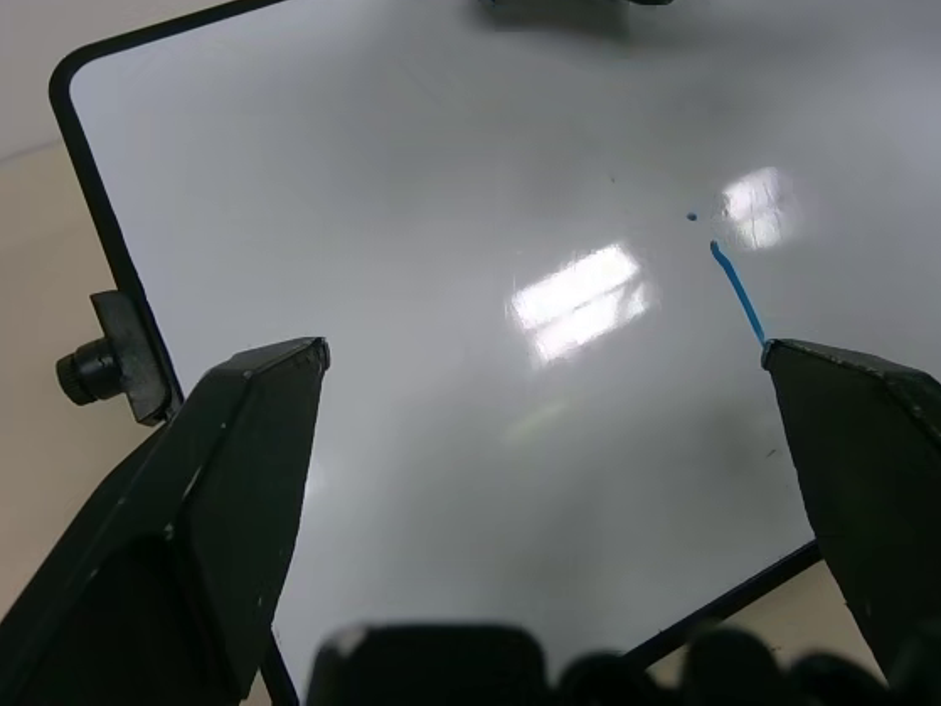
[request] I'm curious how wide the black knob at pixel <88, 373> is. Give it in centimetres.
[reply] Maybe 1.3 cm.
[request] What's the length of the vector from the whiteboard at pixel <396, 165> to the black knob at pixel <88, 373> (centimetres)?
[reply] Around 8.9 cm.
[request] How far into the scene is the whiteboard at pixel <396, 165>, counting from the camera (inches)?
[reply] The depth is 7.0 in.
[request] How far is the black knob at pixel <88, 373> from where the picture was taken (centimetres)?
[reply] About 15.1 cm from the camera.
